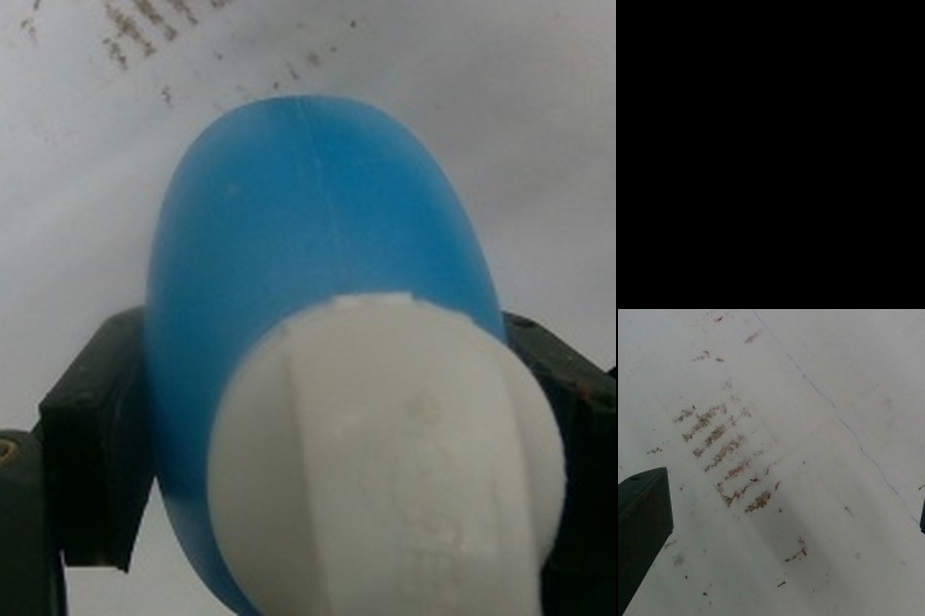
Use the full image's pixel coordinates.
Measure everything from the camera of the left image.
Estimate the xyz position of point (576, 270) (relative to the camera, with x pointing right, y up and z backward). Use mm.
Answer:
(118, 16, -256)

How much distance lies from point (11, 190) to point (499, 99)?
211 mm

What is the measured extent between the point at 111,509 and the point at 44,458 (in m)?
0.01

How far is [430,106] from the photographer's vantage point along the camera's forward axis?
0.801ft

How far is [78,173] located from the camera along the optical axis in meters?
0.23

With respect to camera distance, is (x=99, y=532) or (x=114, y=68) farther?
(x=114, y=68)

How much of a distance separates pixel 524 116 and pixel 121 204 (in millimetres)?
178

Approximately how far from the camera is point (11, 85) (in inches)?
8.67

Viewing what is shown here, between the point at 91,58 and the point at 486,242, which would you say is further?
the point at 486,242

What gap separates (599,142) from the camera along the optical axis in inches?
10.04

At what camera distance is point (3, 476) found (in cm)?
6.2

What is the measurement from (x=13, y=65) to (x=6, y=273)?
0.09m

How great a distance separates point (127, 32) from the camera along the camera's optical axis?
226 mm

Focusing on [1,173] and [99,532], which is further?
[1,173]

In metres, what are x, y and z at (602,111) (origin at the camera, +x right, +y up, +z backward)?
(0.128, 0.086, -0.255)

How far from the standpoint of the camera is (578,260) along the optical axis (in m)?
0.26

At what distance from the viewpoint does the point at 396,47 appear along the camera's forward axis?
9.49 inches

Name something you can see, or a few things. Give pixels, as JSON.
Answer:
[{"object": "blue plastic bottle", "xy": [314, 231]}, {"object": "white cap", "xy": [391, 463]}]
